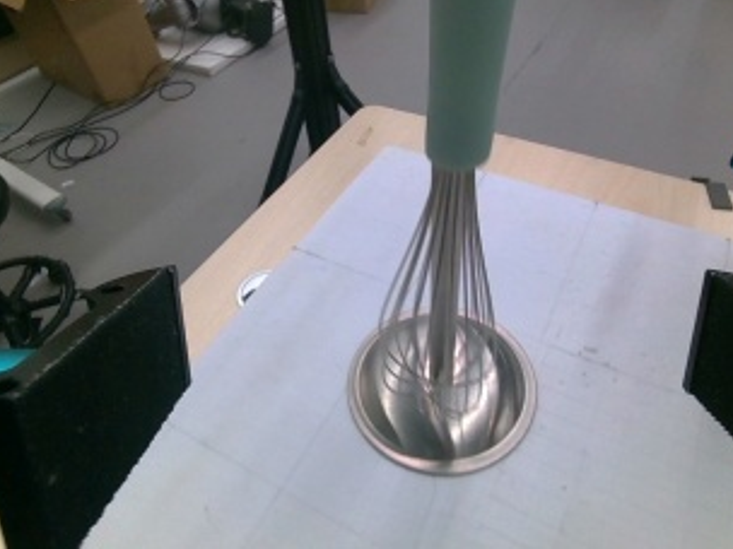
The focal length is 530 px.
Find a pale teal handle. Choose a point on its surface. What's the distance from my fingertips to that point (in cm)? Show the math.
Where the fingertips would meet: pixel (428, 294), depth ~ 11.4 cm
Pale teal handle: pixel (456, 22), depth ~ 20.4 cm
Forward = object depth - fingertip depth = 20.4 - 11.4 = 9.0 cm
Right of the fingertips ~ 1.9 cm
Down from the fingertips ~ -10.0 cm
Total distance = sqrt(forward**2 + right**2 + down**2) = sqrt(9.0**2 + 1.9**2 + (-10.0)**2) = 13.6 cm
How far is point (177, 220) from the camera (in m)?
1.521
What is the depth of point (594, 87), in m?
1.857
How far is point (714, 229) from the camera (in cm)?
53.7
